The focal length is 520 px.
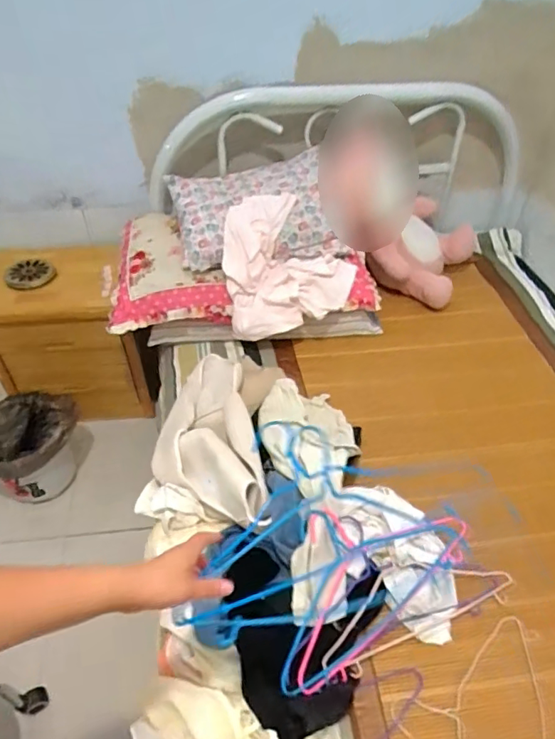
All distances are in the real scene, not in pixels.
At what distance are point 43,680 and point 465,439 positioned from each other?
1.214 m

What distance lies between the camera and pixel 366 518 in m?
1.027

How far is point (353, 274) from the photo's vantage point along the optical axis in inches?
59.65

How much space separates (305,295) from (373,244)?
0.623 metres

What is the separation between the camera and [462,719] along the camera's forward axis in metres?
0.836

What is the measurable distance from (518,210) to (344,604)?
1.485 metres

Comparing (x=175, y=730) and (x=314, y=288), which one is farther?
(x=314, y=288)

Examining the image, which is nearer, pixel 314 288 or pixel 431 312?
pixel 314 288

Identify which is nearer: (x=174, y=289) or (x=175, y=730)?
(x=175, y=730)

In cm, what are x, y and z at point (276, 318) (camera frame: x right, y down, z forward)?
(-0.2, -13.8, 144.2)

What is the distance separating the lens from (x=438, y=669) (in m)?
0.893

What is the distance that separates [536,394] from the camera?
140.7cm

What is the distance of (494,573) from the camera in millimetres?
1009

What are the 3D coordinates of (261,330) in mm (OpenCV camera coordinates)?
(-45, -110, 1476)

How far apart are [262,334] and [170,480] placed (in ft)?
1.731

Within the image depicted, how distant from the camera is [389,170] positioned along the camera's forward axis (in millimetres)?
1720

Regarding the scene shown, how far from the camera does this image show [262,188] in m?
1.503

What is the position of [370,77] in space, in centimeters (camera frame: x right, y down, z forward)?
(27.6, -86.2, 159.3)

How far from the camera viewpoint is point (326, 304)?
144.3 centimetres

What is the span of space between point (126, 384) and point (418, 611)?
4.141 ft

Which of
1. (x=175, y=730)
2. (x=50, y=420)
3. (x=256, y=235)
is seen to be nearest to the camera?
(x=175, y=730)

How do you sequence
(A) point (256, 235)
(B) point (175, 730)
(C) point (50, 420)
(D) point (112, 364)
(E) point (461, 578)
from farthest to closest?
(D) point (112, 364)
(C) point (50, 420)
(A) point (256, 235)
(E) point (461, 578)
(B) point (175, 730)

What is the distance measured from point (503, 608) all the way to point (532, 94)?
4.656 ft
